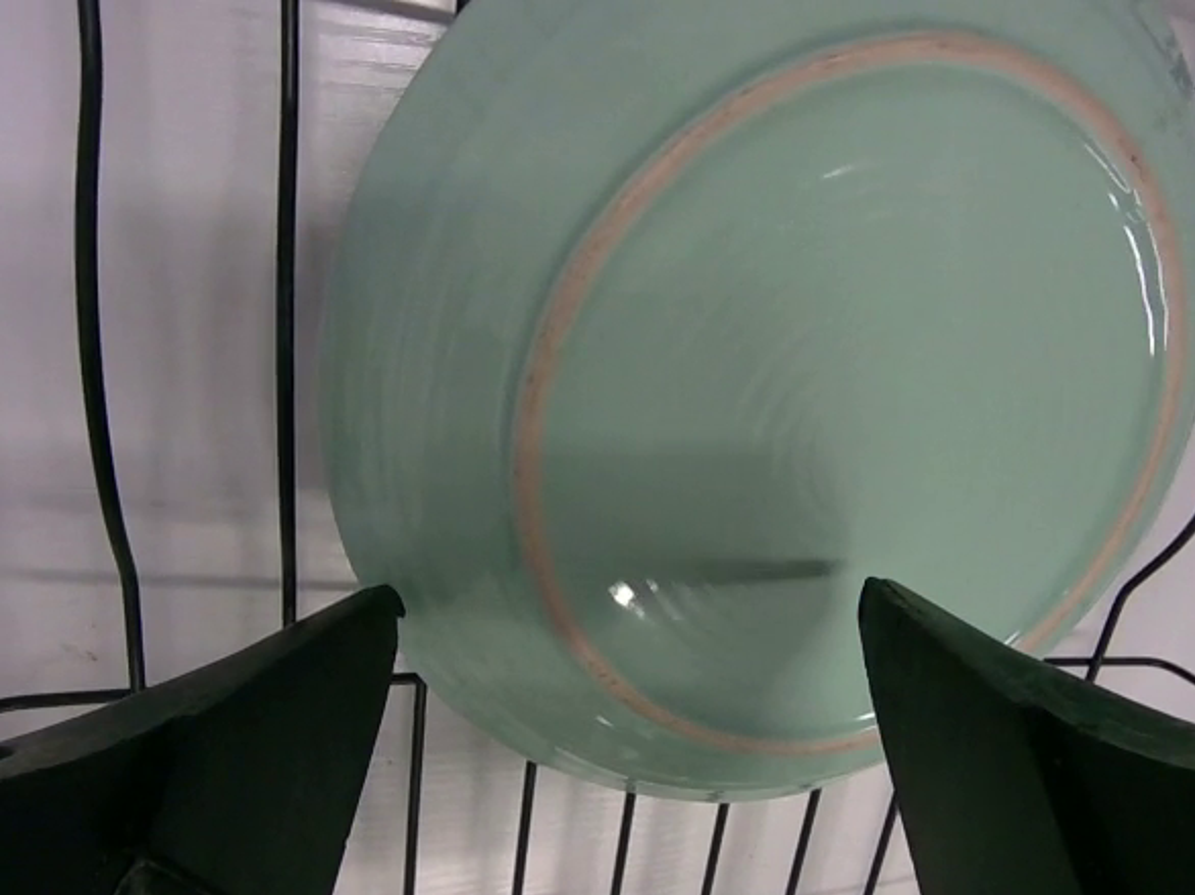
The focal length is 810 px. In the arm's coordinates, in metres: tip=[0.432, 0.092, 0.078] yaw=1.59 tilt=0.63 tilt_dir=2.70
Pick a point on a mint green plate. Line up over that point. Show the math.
Mint green plate: pixel (741, 306)
Where the gripper would land: (627, 597)
Error right in the image ≈ 0.020 m
Error up in the image ≈ 0.053 m
Image right, in the arm's axes = (cos(yaw), sin(yaw)) = (cos(1.59), sin(1.59)) = (-0.019, 1.000)
Image up, in the arm's axes = (-sin(yaw), cos(yaw)) = (-1.000, -0.019)
Move = error right × image right + error up × image up = 0.020 × (-0.019, 1.000) + 0.053 × (-1.000, -0.019) = (-0.053, 0.019) m
Target = tip + move = (0.432, 0.092) + (-0.053, 0.019) = (0.379, 0.111) m
Distance to move = √((-0.053)² + 0.019²) = 0.056 m
Lined up to begin with (within 0.02 m)? 0.056 ≥ 0.02, so no
